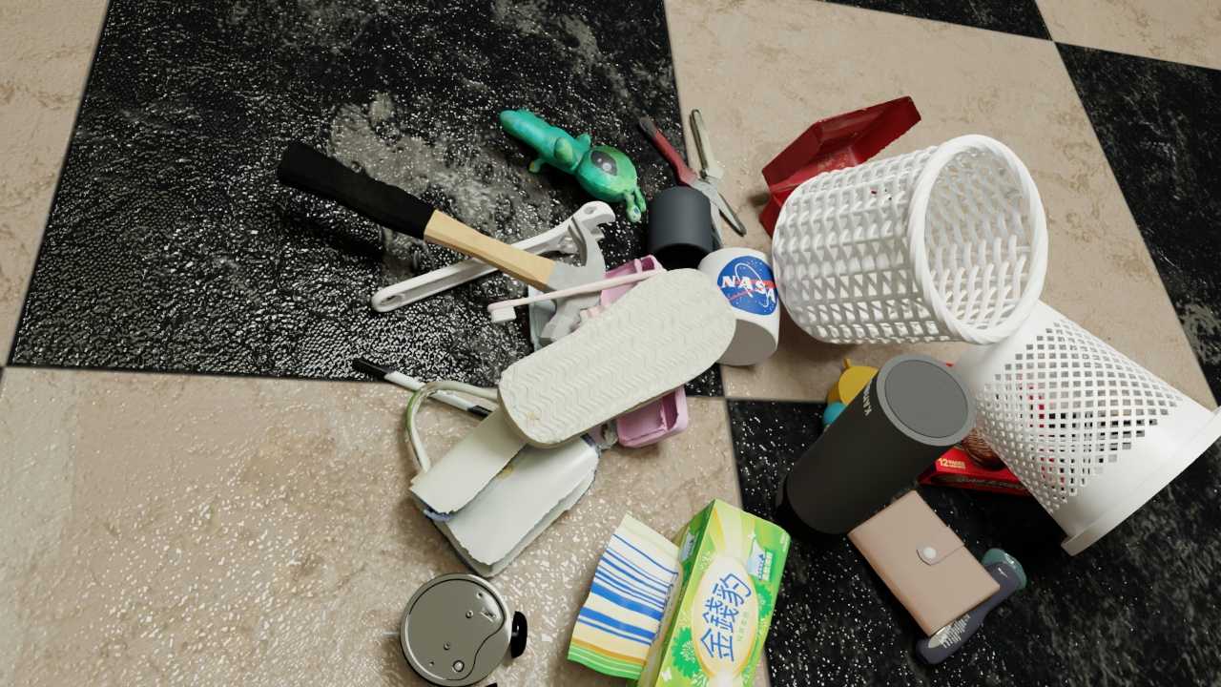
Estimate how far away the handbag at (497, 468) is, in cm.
77.8
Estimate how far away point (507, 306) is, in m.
0.82
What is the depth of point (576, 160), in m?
0.95
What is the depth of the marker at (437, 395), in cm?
83.6
